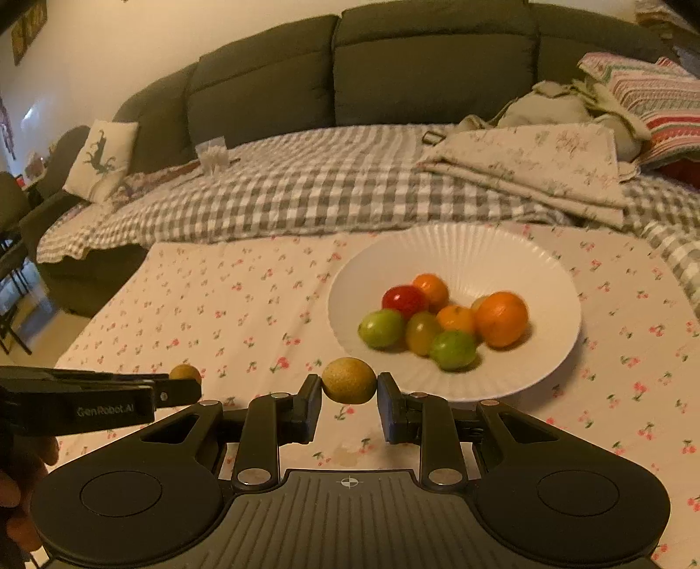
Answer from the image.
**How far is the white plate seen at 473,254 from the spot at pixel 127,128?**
The distance is about 140.9 centimeters.

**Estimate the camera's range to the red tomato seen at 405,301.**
It's roughly 25.3 centimeters from the lens.

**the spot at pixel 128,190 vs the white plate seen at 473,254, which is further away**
Farther: the spot at pixel 128,190

